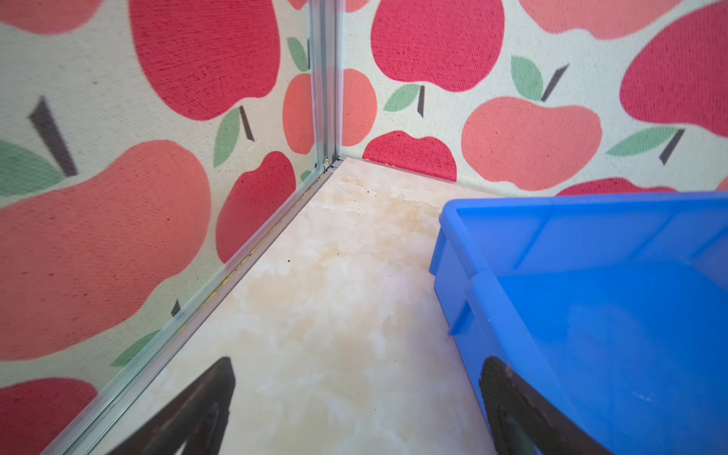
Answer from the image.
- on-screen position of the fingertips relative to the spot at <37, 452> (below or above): above
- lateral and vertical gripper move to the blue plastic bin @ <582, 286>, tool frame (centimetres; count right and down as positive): [24.9, 9.6]
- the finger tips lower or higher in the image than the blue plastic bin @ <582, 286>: lower
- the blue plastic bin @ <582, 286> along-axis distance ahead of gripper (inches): 6.1
